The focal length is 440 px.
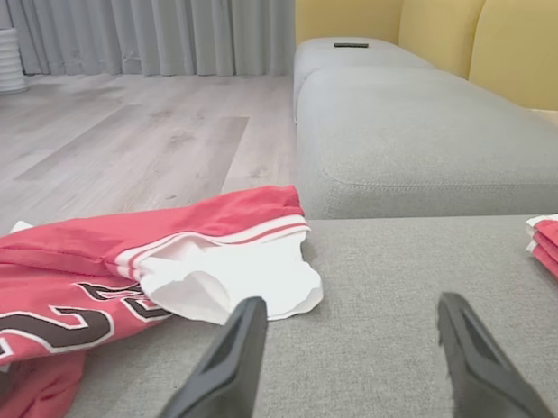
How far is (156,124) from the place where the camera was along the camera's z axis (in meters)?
2.362

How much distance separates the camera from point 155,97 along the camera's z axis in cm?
299.4

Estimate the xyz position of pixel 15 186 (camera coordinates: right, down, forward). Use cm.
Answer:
(-88.7, -6.7, 165.8)

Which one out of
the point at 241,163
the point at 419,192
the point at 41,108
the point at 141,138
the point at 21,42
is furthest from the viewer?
the point at 21,42

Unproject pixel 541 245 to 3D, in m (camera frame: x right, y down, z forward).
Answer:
(0.208, 0.027, 0.322)

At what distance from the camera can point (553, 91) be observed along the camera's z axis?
1015mm

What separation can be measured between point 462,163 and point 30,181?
1543mm

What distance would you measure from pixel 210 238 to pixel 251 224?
36 mm

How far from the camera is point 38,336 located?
227mm

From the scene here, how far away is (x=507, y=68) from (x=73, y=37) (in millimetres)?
3437

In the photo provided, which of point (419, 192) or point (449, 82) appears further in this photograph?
point (449, 82)

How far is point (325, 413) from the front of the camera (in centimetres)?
22.1

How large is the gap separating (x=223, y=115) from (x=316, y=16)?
2.912 ft

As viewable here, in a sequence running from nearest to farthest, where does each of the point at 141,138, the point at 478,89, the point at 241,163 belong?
1. the point at 478,89
2. the point at 241,163
3. the point at 141,138

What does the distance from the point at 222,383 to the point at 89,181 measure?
173.6 centimetres

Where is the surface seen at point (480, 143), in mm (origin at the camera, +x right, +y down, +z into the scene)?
(343, -114, 728)

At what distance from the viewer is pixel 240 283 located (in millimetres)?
318

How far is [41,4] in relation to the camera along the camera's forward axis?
369.2 cm

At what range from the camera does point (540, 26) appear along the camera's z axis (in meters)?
1.098

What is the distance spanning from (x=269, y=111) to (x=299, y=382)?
2.461 meters

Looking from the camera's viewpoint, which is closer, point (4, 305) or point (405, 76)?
point (4, 305)

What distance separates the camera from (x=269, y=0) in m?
3.605

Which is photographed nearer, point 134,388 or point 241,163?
point 134,388
